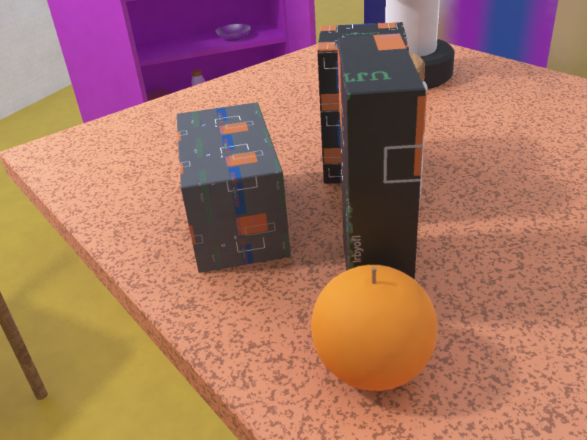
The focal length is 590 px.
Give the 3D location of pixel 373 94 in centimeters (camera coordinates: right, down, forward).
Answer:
(4.1, -6.5, 30.6)

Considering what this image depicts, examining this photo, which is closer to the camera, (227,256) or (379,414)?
(379,414)

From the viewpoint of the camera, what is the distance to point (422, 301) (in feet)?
1.08

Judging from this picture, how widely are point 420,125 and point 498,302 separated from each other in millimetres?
157

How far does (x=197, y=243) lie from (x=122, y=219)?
118mm

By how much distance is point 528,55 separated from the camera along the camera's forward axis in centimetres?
179.1

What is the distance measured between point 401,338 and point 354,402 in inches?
2.31

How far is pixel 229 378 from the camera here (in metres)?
0.37

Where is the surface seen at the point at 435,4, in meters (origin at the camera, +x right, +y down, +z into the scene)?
(0.164, -0.249, 0.684)

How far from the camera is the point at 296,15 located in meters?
1.65

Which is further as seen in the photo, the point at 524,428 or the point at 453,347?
the point at 453,347

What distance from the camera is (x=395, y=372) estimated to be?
0.32m

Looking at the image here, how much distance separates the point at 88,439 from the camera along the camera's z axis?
4.416 feet

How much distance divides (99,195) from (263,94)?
26.4cm

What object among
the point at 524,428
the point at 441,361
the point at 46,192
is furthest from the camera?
the point at 46,192

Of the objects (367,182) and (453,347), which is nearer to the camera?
(367,182)

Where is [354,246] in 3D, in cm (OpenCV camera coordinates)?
(3.7, 1.6, 36.1)

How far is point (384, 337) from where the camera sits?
1.023 ft

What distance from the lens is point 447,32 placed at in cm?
198.9

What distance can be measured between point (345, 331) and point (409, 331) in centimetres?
3.4

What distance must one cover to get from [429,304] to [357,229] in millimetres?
60

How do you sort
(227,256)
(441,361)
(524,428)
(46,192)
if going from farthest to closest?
(46,192), (227,256), (441,361), (524,428)

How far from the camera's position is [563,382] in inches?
13.66
